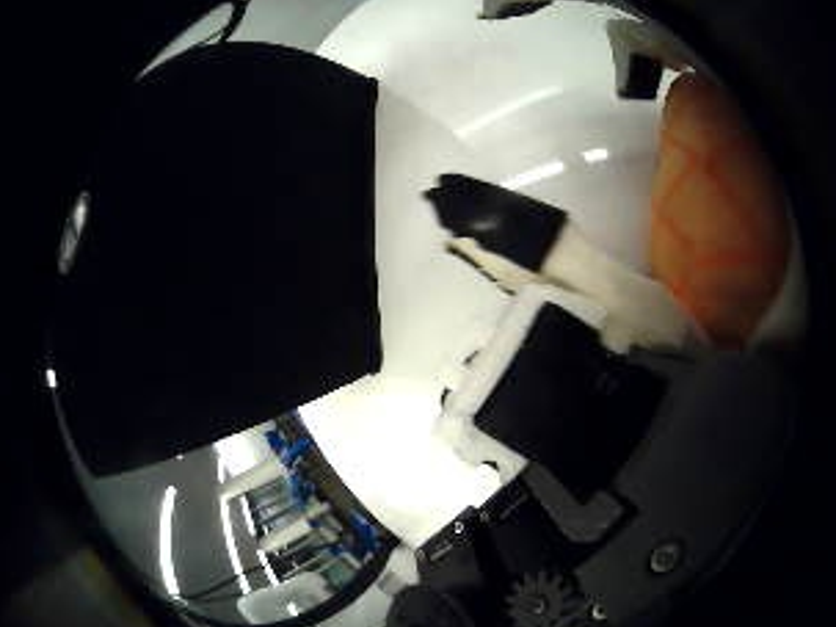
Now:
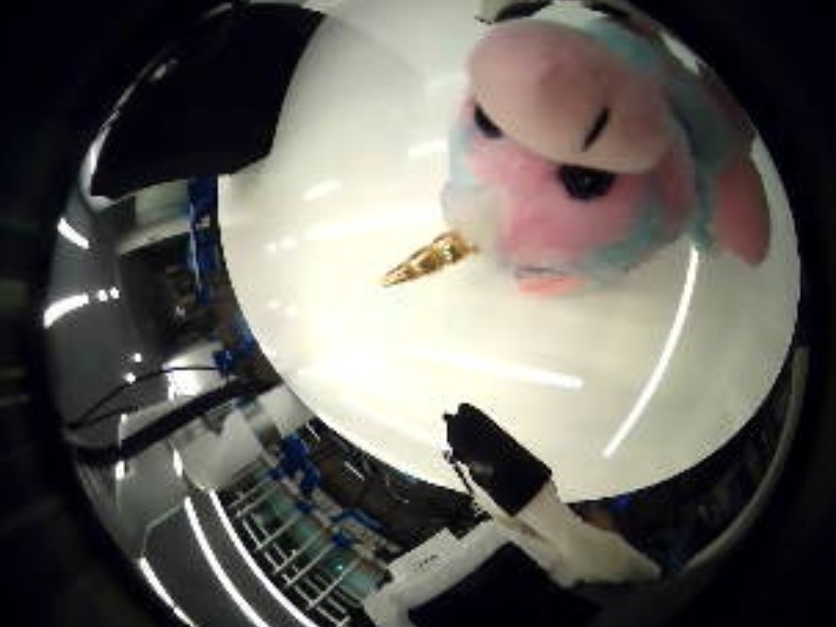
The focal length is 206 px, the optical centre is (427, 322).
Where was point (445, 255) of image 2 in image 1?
moved
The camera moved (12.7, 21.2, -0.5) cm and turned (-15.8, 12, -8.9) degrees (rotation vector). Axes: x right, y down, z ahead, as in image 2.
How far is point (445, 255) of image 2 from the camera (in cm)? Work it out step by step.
Match in image 1: it moved, so can't triangulate
Depth ≈ 6.8 cm
